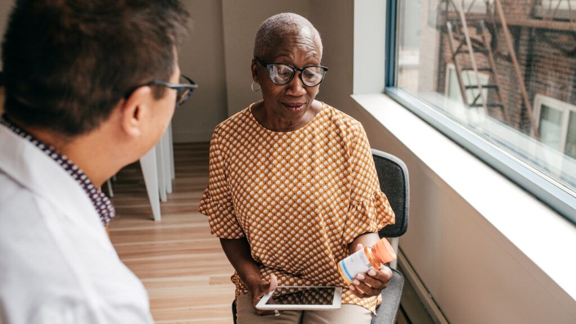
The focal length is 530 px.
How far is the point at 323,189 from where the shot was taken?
4.96 feet

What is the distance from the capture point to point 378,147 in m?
2.69

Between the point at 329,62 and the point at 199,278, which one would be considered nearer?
the point at 199,278

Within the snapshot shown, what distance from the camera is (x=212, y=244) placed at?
10.6 feet

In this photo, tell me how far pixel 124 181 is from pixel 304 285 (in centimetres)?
311

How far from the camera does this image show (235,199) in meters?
1.57

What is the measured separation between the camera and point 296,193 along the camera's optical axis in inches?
59.7

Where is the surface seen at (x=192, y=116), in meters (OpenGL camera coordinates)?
(-0.97, 0.46, -5.38)

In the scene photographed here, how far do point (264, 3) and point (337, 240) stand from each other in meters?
3.86

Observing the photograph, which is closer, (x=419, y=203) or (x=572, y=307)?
(x=572, y=307)

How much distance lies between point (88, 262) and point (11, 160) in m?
0.17

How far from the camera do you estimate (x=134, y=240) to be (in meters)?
3.30

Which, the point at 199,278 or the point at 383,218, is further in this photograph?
the point at 199,278

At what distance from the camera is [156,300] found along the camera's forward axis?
2660 mm

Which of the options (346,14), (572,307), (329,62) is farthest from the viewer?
(329,62)

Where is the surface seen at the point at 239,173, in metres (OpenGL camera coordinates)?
(-0.14, -0.03, -1.56)

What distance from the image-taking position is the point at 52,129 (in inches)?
29.5

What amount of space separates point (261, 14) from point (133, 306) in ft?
15.1

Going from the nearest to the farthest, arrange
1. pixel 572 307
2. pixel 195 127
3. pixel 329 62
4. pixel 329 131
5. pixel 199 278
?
pixel 572 307 < pixel 329 131 < pixel 199 278 < pixel 329 62 < pixel 195 127

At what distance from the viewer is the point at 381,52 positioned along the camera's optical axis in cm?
323

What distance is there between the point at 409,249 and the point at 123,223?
79.7 inches

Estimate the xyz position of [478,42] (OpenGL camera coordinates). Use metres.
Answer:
(0.80, 0.50, -2.23)

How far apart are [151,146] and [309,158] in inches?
28.2
